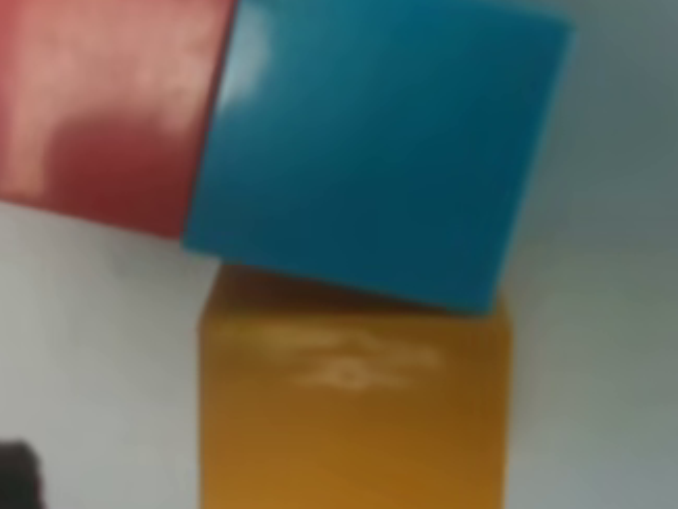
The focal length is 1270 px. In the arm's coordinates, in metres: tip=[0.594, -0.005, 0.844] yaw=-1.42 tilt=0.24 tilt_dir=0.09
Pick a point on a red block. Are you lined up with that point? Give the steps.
Red block: at (55, 9)
Spot straight below the gripper: (453, 348)
Error right in the picture ~ -0.047 m
Error up in the picture ~ 0.043 m
Picture right, in the arm's axes = (cos(yaw), sin(yaw)) = (cos(-1.42), sin(-1.42)) = (0.150, -0.989)
Picture up, in the arm's axes = (-sin(yaw), cos(yaw)) = (0.989, 0.150)
Move = error right * picture right + error up * picture up = -0.047 * (0.150, -0.989) + 0.043 * (0.989, 0.150) = (0.035, 0.053) m
Goal = tip + move = (0.594, -0.005) + (0.035, 0.053) = (0.629, 0.048) m
Length of the move = sqrt(0.035**2 + 0.053**2) = 0.064 m
Lined up (within 0.02 m)? 0.064 >= 0.02, so no
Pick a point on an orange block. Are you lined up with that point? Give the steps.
Orange block: at (351, 405)
Spot straight below the gripper: (453, 348)
Error right in the picture ~ -0.013 m
Error up in the picture ~ -0.007 m
Picture right, in the arm's axes = (cos(yaw), sin(yaw)) = (cos(-1.42), sin(-1.42)) = (0.150, -0.989)
Picture up, in the arm's axes = (-sin(yaw), cos(yaw)) = (0.989, 0.150)
Move = error right * picture right + error up * picture up = -0.013 * (0.150, -0.989) + (-0.007) * (0.989, 0.150) = (-0.009, 0.012) m
Goal = tip + move = (0.594, -0.005) + (-0.009, 0.012) = (0.585, 0.007) m
Length of the move = sqrt((-0.009)**2 + 0.012**2) = 0.015 m
Lined up (within 0.02 m)? 0.015 < 0.02, so yes
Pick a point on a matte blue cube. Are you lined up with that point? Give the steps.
Matte blue cube: at (384, 97)
Spot straight below the gripper: (453, 348)
Error right in the picture ~ -0.009 m
Error up in the picture ~ 0.033 m
Picture right, in the arm's axes = (cos(yaw), sin(yaw)) = (cos(-1.42), sin(-1.42)) = (0.150, -0.989)
Picture up, in the arm's axes = (-sin(yaw), cos(yaw)) = (0.989, 0.150)
Move = error right * picture right + error up * picture up = -0.009 * (0.150, -0.989) + 0.033 * (0.989, 0.150) = (0.031, 0.014) m
Goal = tip + move = (0.594, -0.005) + (0.031, 0.014) = (0.625, 0.009) m
Length of the move = sqrt(0.031**2 + 0.014**2) = 0.034 m
Lined up (within 0.02 m)? 0.034 >= 0.02, so no
